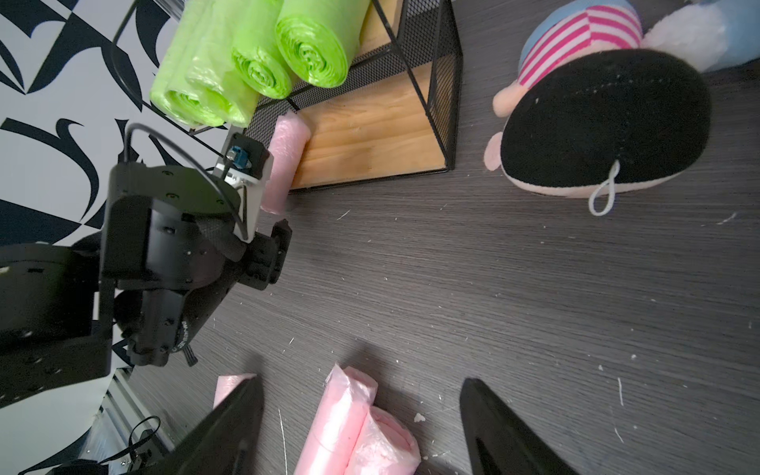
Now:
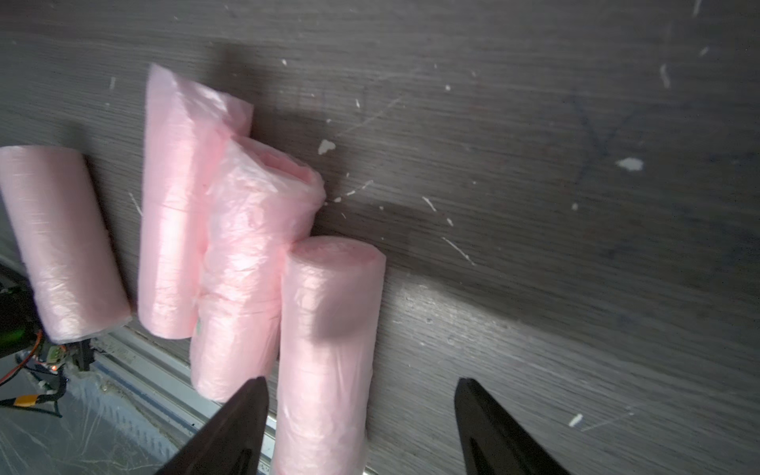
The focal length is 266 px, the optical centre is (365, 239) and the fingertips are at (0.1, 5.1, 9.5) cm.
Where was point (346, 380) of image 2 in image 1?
out of view
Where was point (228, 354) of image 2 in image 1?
out of view
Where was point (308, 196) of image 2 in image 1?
[413, 464]
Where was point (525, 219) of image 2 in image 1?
out of view
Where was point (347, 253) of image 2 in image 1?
out of view
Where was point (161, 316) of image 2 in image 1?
out of view
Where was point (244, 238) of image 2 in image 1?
out of view
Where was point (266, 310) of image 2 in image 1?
out of view
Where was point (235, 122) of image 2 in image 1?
[371, 400]
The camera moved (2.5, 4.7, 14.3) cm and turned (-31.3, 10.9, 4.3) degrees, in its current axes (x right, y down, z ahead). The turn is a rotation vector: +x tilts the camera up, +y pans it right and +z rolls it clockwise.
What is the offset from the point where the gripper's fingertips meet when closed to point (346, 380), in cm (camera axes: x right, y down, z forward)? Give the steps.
Same point in image 1: out of view, so can't triangulate
Depth by eye ≈ 12.4 cm
Right of the camera ≈ -0.9 cm
Down from the camera ≈ 6.1 cm
Offset = (right, down, depth) - fingertips = (-0.9, 6.1, 12.4) - (0.1, 5.1, 9.5) = (-1.0, 1.0, 2.9) cm
Is that point where the fingertips would close? no
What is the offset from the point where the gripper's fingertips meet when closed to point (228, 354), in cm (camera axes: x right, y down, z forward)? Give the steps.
Same point in image 1: out of view, so can't triangulate
Depth by eye ≈ 14.8 cm
Right of the camera ≈ -7.6 cm
Down from the camera ≈ 6.0 cm
Offset = (right, down, depth) - fingertips = (-7.6, 6.0, 14.8) - (0.1, 5.1, 9.5) = (-7.7, 0.9, 5.3) cm
Is that point where the fingertips would close? no
